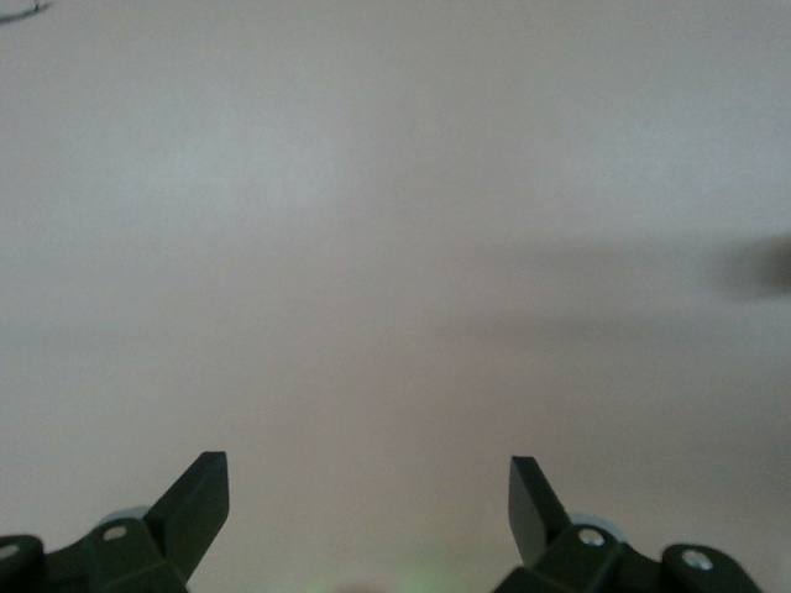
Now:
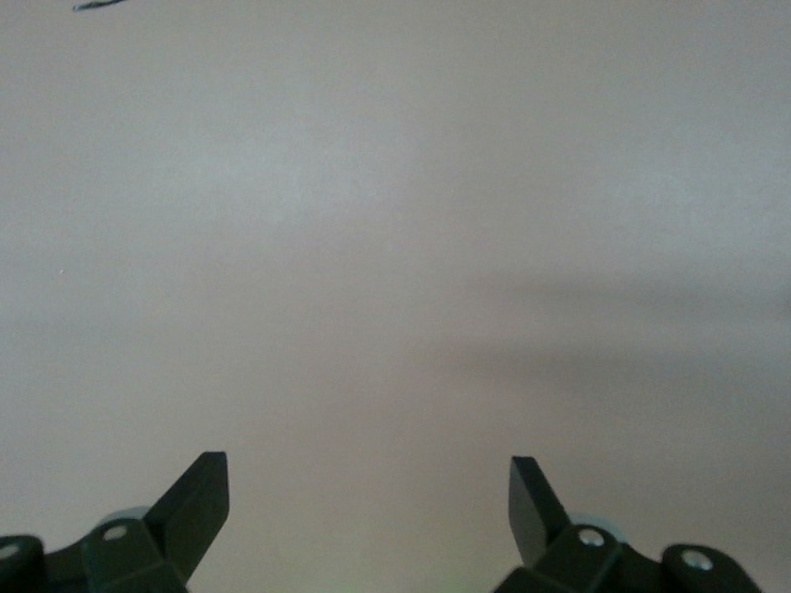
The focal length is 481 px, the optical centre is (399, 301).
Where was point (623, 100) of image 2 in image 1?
[535, 96]
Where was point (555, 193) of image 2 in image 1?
[478, 189]
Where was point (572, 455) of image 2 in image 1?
[515, 438]
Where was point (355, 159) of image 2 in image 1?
[280, 169]
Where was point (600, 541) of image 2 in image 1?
on the gripper
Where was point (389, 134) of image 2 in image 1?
[312, 142]
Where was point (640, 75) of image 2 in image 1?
[550, 71]
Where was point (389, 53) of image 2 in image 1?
[305, 62]
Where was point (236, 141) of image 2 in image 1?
[160, 158]
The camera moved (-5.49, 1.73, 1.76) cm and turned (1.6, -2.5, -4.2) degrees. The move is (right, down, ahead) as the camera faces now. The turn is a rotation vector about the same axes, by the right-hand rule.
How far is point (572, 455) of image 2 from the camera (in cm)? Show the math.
Same point in image 1: (515, 438)
Lens distortion: small
With the camera's turn undone = (515, 438) rotated by (-1.6, 2.5, 4.2) degrees = (527, 463)
Disparity in x = 527 − 572 = -45 px
Pixels from centre = 527 − 399 = 128 px
Depth = (focal length × move right − pixels from centre × move ahead) / disparity = (481 × (-5.49) − 128 × 1.76) / (-45) = (-2640.69 − 225.28) / (-45) = -2865.97 / (-45) = 63.7 cm
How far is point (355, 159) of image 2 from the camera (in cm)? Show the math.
Same point in image 1: (280, 169)
Lens distortion: small
With the camera's turn undone = (280, 169) rotated by (-1.6, 2.5, 4.2) degrees = (312, 177)
Disparity in x = 312 − 355 = -43 px
Pixels from centre = 312 − 399 = -87 px
Depth = (focal length × move right − pixels from centre × move ahead) / disparity = (481 × (-5.49) − (-87) × 1.76) / (-43) = (-2640.69 − (-153.12)) / (-43) = -2487.57 / (-43) = 57.9 cm
